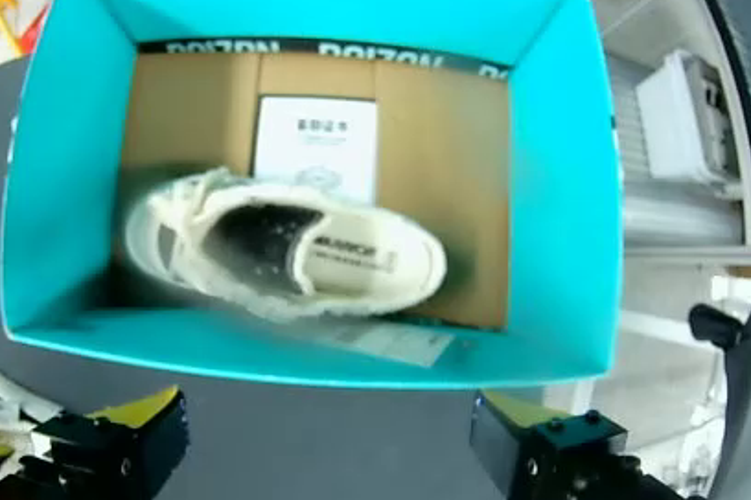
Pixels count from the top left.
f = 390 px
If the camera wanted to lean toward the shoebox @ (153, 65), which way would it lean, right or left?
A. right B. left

B

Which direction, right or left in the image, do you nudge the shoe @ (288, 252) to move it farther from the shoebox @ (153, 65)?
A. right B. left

A

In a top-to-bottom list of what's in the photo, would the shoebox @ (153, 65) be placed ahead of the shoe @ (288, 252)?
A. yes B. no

A

